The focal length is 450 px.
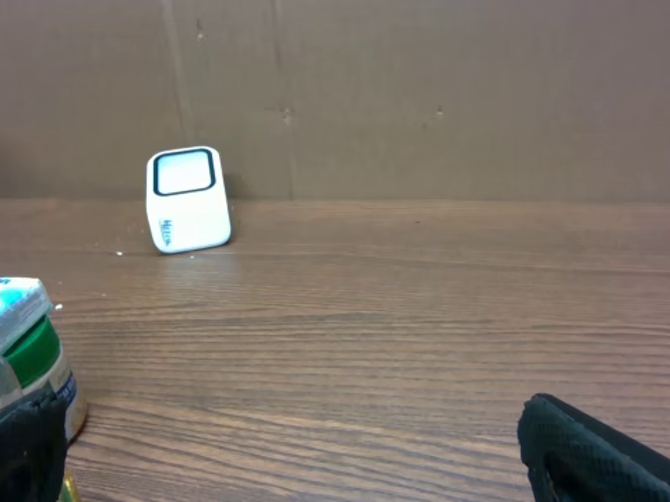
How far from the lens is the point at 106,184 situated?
68.2cm

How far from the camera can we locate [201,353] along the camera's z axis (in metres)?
0.364

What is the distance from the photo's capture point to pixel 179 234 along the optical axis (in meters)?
0.503

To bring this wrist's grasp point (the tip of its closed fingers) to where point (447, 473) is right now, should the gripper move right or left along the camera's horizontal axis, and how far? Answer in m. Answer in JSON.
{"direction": "right", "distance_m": 0.072}

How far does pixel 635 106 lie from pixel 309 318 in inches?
17.28

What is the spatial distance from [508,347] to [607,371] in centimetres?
6.6

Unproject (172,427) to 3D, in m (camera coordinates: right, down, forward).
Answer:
(-0.111, 0.120, 0.301)

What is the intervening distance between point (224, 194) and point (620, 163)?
1.536 feet

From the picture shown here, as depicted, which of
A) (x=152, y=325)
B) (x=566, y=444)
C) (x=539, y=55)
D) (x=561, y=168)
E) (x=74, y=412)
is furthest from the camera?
(x=561, y=168)

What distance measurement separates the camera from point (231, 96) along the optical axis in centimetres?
58.6

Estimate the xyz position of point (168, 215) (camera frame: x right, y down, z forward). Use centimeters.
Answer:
(-18.6, -3.9, 49.1)

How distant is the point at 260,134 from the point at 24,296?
40.4 centimetres

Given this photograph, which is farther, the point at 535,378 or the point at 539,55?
the point at 539,55

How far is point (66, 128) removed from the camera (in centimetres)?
64.6

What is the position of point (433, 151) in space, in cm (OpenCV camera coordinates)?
(12.3, -12.6, 58.2)

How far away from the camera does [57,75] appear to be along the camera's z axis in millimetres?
609

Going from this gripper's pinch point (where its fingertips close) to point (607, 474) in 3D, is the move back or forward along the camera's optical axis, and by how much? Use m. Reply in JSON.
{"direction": "back", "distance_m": 0.023}

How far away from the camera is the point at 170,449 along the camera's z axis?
285 mm

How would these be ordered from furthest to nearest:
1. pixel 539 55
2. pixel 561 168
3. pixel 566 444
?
1. pixel 561 168
2. pixel 539 55
3. pixel 566 444

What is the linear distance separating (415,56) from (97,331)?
45.1cm

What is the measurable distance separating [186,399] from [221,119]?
0.404 m

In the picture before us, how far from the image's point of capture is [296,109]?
58.1 centimetres

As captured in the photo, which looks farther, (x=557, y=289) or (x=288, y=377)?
(x=557, y=289)

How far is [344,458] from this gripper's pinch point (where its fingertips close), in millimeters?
205

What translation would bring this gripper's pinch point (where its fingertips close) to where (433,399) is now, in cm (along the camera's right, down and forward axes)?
(7.4, 6.7, 22.1)

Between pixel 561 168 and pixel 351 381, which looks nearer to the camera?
pixel 351 381

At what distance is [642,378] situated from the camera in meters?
0.327
